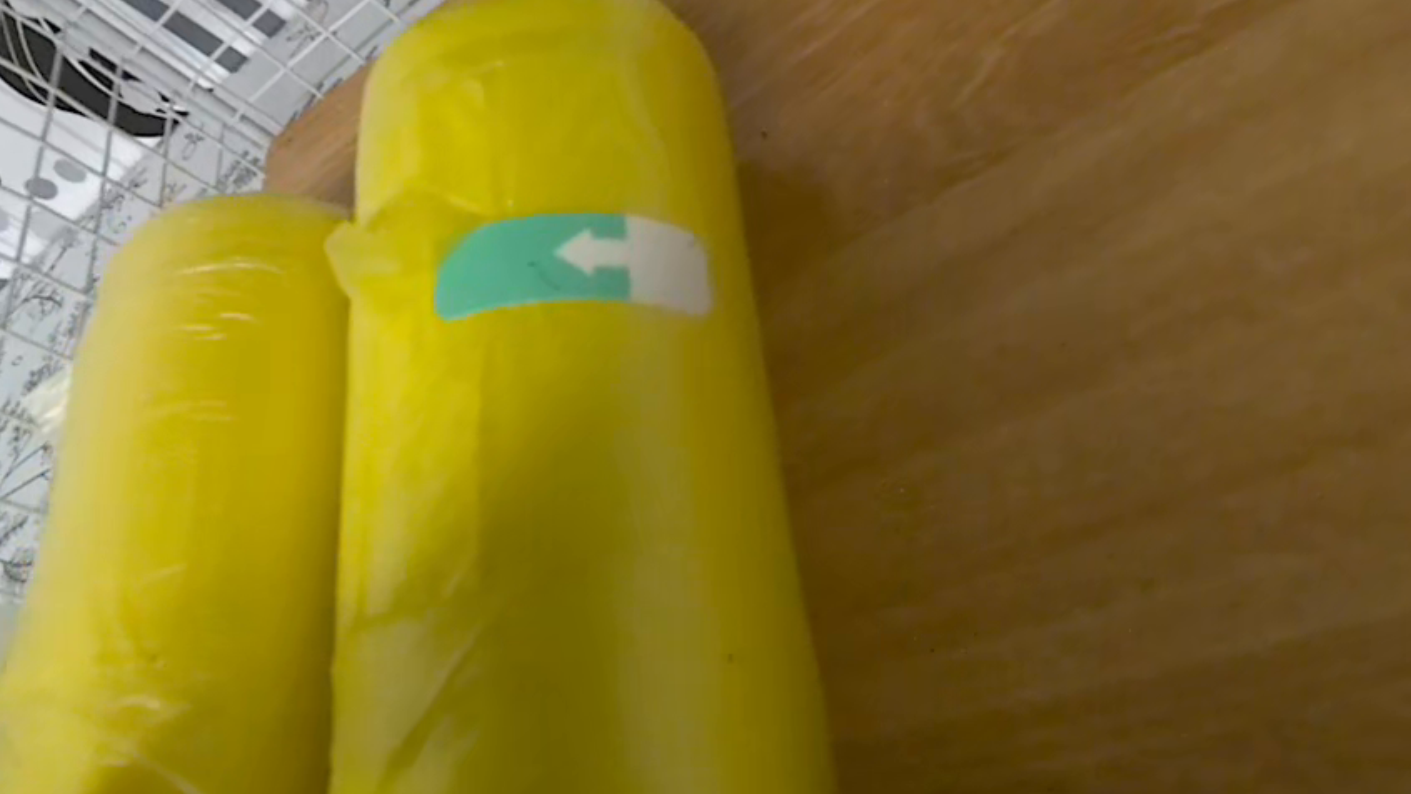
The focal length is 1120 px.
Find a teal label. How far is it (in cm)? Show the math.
Position in the image: (577, 256)
Edges: (438, 267), (707, 264)
Span in pixels = √((707 − 438)² + (267 − 264)²) = 269 px
Physical span ≈ 2.8 cm
Depth = focal length × physical span / span in pixels = 1120 × 2.8 / 269 = 11.7 cm
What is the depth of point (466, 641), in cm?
9.7
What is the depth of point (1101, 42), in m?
0.127
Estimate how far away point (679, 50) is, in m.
0.135
